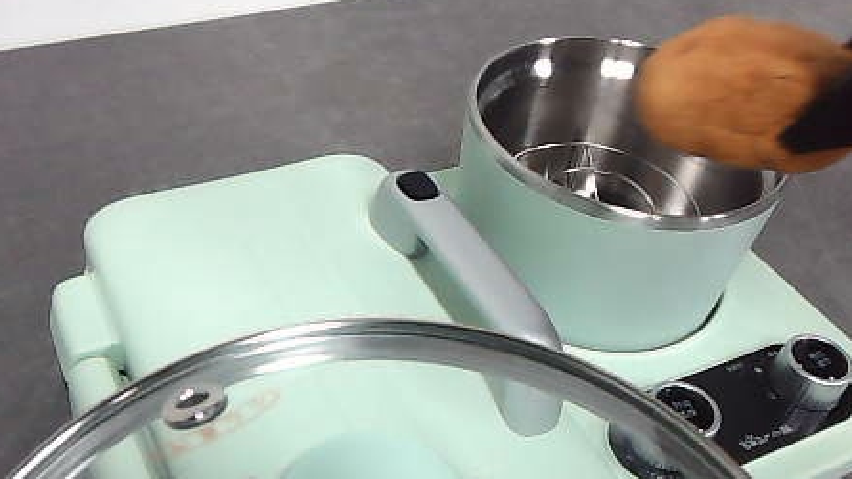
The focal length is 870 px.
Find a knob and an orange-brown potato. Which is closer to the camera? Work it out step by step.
Knob: pixel (808, 372), depth ≈ 41.7 cm
Orange-brown potato: pixel (724, 85), depth ≈ 31.6 cm
Comparison: 31.6 < 41.7
Answer: orange-brown potato
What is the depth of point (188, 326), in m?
0.380
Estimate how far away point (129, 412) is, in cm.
18.1
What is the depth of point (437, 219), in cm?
38.8
